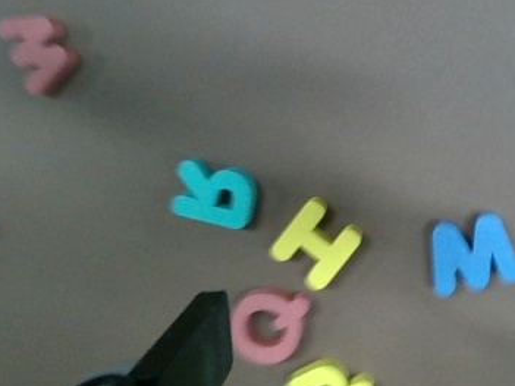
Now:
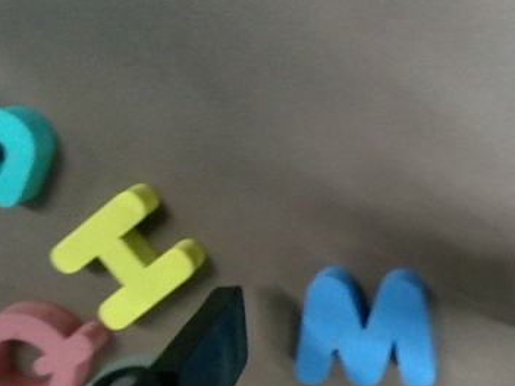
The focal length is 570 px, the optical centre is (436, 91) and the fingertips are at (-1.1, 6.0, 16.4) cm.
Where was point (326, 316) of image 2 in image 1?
[447, 249]
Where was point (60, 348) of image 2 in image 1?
[289, 309]
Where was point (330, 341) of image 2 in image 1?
[453, 263]
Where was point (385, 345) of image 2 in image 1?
[487, 259]
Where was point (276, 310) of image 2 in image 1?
[414, 255]
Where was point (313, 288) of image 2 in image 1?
[435, 235]
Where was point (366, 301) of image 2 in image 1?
[469, 236]
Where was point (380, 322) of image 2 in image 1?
[480, 246]
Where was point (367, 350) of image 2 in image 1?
[476, 264]
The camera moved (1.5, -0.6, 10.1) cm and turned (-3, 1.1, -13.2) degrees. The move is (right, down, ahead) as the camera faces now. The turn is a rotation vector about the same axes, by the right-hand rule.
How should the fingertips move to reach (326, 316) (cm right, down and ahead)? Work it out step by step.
In image 1: (447, 249)
Lens distortion: small
Corrected for the turn = (447, 249) rotated by (3, -1.1, 13.2) degrees = (404, 215)
Shift in y = 215 − 316 = -101 px
Pixels from centre = 215 − 91 = 124 px
Depth = (focal length × move down − pixels from centre × move ahead) ÷ shift = (570 × (-0.6) − 124 × 10.1) ÷ (-101) = (-342 − 1252.4) ÷ (-101) = -1594.4 ÷ (-101) = 15.8 cm
Right of the camera = (x − centre x) × depth ÷ focal length = (326 − 436) × 15.8 ÷ 570 = -3.0 cm
Down from the camera = (y − centre y) × depth ÷ focal length = (316 − 91) × 15.8 ÷ 570 = 6.2 cm
Offset = (right, down, depth) − fingertips = (-3.0, 6.2, 15.8) − (-1.1, 6.0, 16.4) = (-1.9, 0.2, -0.6) cm
Would the fingertips close on that exact spot? yes
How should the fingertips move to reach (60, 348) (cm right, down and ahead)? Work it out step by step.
In image 1: (289, 309)
Lens distortion: small
Corrected for the turn = (289, 309) rotated by (3, -1.1, 13.2) degrees = (238, 237)
Shift in x = 238 − 60 = 178 px
Pixels from centre = 238 − 436 = -198 px
Depth = (focal length × move right − pixels from centre × move ahead) ÷ shift = (570 × 1.5 − (-198) × 10.1) ÷ 178 = (855 − (-1999.8)) ÷ 178 = 2854.8 ÷ 178 = 16.0 cm
Right of the camera ≈ -10.6 cm
Down from the camera ≈ 7.4 cm
Offset = (right, down, depth) − fingertips = (-10.6, 7.4, 16.0) − (-1.1, 6.0, 16.4) = (-9.5, 1.4, -0.4) cm
Would the fingertips close on that exact spot? no
